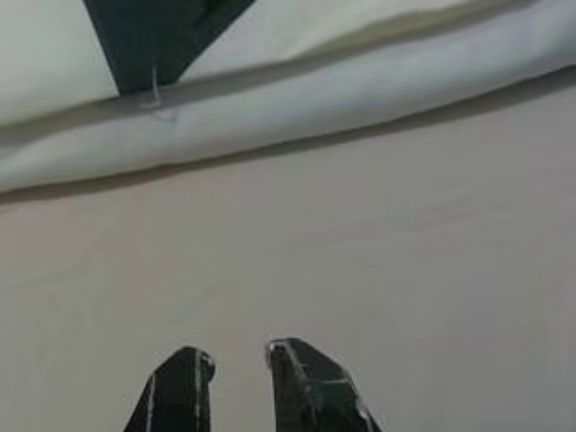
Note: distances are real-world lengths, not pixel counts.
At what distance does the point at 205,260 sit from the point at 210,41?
6.4 cm

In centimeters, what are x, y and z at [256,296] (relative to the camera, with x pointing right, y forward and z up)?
(-0.9, 21.7, -2.4)

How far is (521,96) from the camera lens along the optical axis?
232 mm

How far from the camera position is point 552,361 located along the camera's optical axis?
8.12 inches

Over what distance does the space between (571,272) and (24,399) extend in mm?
158

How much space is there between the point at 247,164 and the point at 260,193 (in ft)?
0.03

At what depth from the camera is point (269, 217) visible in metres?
0.23

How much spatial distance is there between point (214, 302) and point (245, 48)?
74mm

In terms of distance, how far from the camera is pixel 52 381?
0.21m

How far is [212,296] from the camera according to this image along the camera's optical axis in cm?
21.8

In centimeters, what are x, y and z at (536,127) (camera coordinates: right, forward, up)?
(7.0, 22.9, 2.4)

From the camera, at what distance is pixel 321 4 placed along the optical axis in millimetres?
226

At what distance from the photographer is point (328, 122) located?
229 mm

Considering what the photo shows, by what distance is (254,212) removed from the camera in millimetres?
227

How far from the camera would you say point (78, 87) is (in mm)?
221

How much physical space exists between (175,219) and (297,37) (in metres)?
0.06

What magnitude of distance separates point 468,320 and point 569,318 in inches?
1.01

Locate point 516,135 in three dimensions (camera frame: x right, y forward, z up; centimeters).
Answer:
(6.4, 22.9, 2.2)
